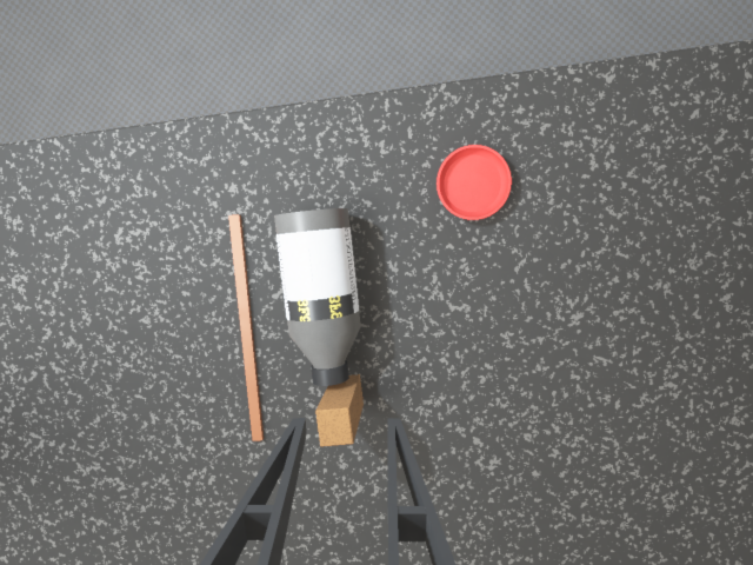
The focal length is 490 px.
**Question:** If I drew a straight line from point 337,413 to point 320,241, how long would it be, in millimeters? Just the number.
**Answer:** 125

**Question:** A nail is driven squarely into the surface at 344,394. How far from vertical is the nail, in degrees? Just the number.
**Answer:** 90

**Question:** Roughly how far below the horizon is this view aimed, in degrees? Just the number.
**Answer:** 82

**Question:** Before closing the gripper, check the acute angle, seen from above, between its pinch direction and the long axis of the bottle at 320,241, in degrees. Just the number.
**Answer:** 84

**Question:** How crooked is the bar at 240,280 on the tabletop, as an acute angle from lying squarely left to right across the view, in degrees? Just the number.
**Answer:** 86

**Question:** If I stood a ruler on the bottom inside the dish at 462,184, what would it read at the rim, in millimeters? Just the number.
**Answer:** 9

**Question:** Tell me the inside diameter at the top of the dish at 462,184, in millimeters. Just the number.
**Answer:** 55

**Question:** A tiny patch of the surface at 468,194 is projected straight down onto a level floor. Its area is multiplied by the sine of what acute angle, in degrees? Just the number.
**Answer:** 90

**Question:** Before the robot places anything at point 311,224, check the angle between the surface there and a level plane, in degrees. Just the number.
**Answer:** 9

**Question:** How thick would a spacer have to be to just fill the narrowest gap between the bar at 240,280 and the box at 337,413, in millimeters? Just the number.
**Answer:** 67

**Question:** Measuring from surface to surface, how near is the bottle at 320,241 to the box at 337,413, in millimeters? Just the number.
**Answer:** 6

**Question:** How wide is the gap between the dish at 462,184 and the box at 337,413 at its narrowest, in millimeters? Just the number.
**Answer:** 159

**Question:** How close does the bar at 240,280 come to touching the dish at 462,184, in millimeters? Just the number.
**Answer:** 167

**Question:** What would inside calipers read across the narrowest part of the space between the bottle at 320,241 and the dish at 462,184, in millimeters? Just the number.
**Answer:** 74

